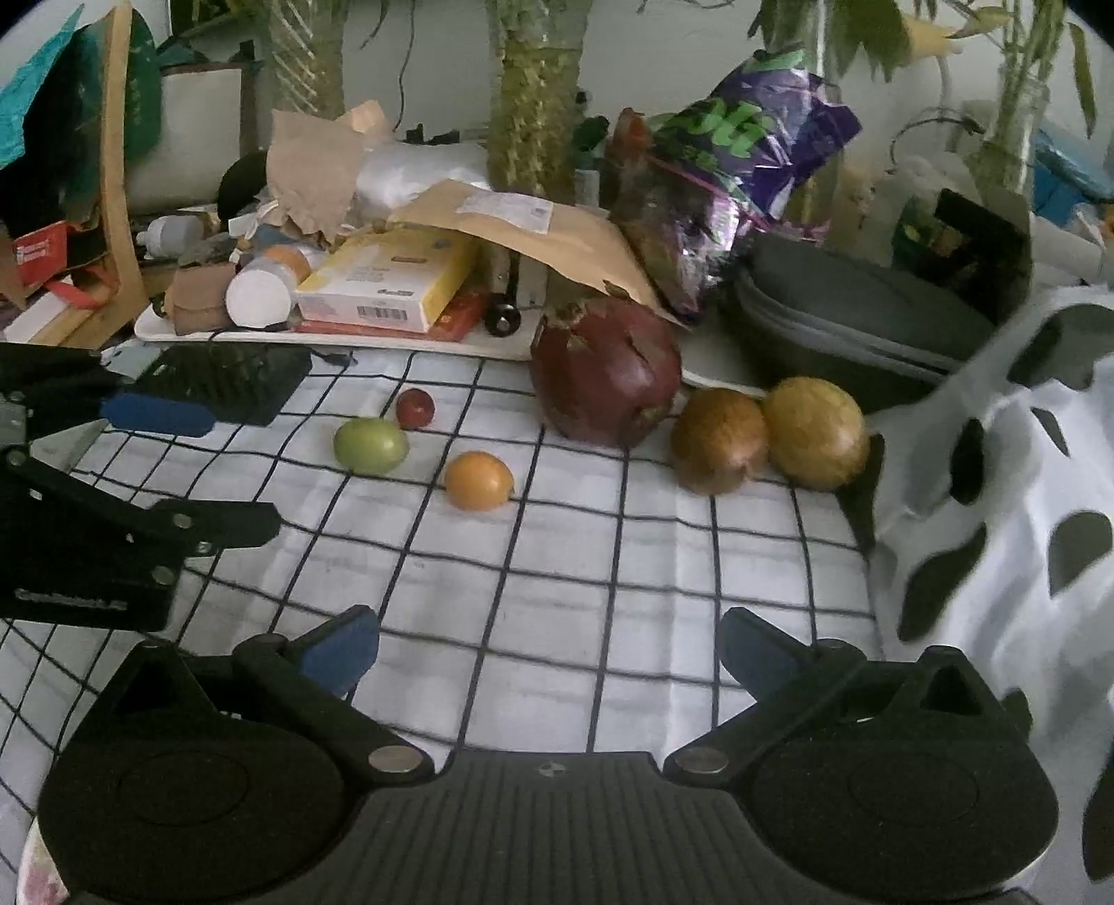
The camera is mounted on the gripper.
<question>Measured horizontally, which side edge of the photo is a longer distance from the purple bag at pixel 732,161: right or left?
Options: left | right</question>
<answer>left</answer>
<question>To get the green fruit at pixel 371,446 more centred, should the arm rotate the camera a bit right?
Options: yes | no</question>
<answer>no</answer>
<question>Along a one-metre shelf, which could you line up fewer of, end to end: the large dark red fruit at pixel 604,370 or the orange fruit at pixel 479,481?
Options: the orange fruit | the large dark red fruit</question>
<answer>the large dark red fruit</answer>
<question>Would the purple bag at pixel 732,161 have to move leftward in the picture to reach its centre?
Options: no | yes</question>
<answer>yes</answer>
